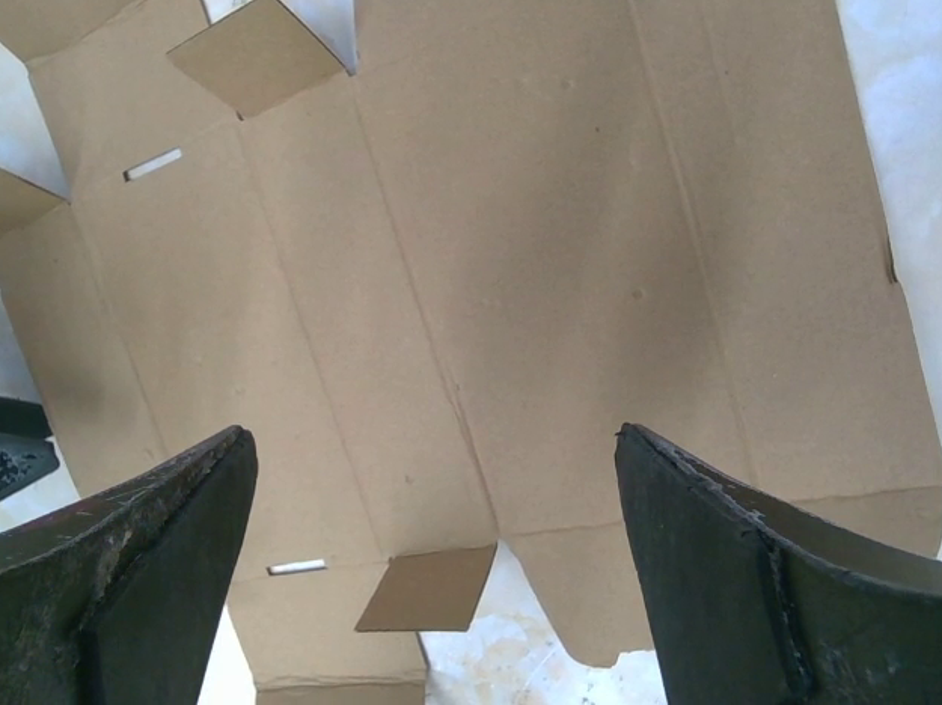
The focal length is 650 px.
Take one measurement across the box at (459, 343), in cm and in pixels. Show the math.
Real span: about 35.1 cm
Edges: (21, 343), (914, 343)
Span in the image = 914 - 21 = 893 px
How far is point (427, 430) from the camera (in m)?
0.244
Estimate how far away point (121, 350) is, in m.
0.282
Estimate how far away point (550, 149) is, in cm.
20.9
